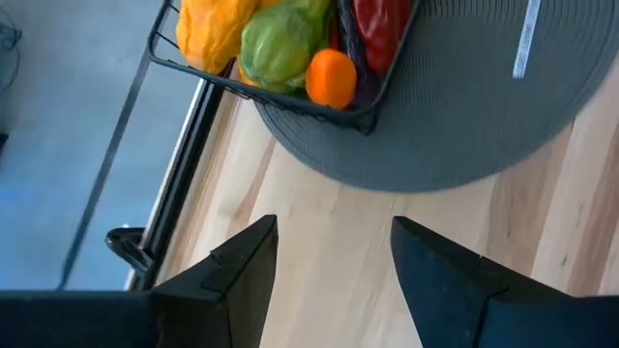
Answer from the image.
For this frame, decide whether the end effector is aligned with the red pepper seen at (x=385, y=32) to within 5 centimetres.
no

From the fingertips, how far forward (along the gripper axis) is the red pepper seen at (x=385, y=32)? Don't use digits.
fifteen centimetres

